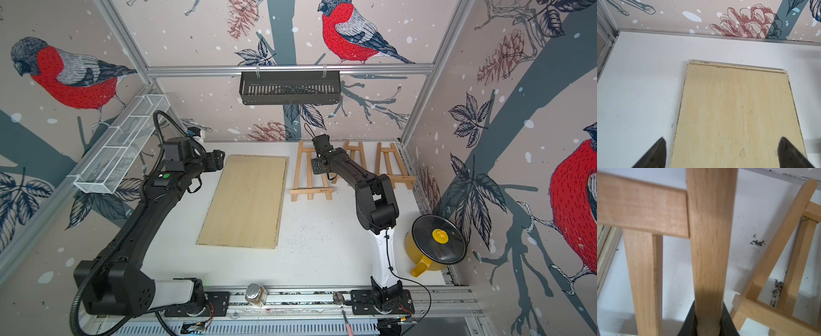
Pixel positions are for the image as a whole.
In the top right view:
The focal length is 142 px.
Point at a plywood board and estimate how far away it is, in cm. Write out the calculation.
Position in the image: (737, 114)
Endpoints: (676, 126), (802, 139)
Size in the image = sqrt((802 - 676)^2 + (139 - 126)^2) = 127 px
Actual size ≈ 29.7 cm
Distance = focal length * actual size / size in the image = 142 * 29.7 / 127 = 33.2 cm
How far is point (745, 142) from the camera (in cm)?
31.8
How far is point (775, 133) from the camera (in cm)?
33.7
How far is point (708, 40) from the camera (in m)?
0.484
